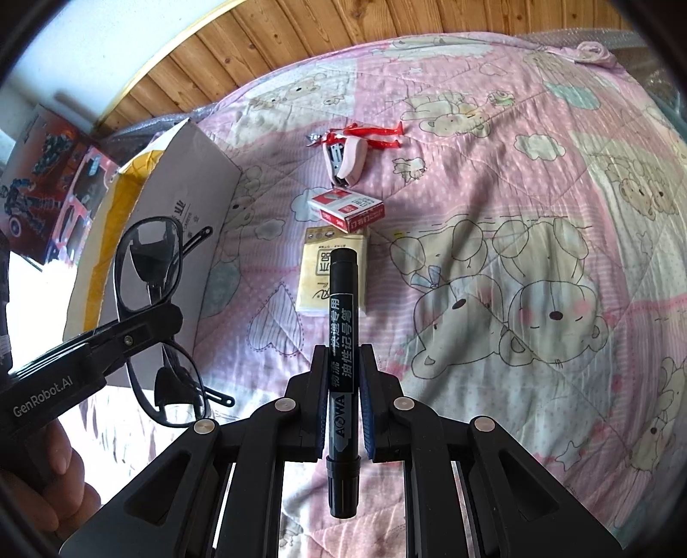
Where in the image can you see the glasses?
(148,266)

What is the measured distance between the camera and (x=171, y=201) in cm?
23.8

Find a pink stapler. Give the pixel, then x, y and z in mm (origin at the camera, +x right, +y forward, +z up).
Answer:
[345,161], at (5, 253, 128)

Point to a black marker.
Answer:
[341,326]

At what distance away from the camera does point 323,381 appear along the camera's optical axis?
9.1 centimetres

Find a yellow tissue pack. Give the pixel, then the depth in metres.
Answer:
[315,283], 0.211 metres

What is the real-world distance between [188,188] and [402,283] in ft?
0.843

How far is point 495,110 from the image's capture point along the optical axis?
0.234 m

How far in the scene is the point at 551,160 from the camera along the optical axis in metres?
0.191

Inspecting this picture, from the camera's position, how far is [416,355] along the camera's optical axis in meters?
0.189

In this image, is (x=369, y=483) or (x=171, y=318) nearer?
(x=171, y=318)

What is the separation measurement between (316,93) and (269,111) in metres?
0.092

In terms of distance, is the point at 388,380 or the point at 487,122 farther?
the point at 487,122

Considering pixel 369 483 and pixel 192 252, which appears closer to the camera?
pixel 369 483

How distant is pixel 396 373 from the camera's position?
0.621 ft

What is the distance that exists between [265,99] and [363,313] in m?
0.477

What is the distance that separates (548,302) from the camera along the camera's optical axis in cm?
16.1

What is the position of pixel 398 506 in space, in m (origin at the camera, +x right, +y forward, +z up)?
(0.045, 0.149, -0.173)

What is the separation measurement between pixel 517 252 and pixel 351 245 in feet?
0.460

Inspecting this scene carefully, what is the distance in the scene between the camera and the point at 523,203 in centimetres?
19.3

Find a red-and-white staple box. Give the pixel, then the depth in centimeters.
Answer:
(348,208), 20.9 centimeters

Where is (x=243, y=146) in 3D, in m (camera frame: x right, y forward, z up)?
(-0.163, 0.378, 0.231)
